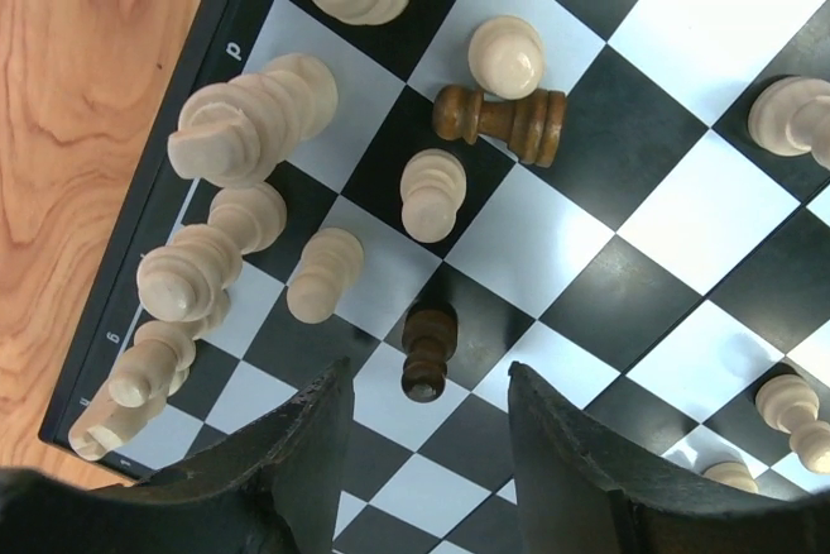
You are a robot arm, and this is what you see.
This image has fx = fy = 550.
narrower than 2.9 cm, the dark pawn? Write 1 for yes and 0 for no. 1
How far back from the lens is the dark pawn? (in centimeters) 14.0 cm.
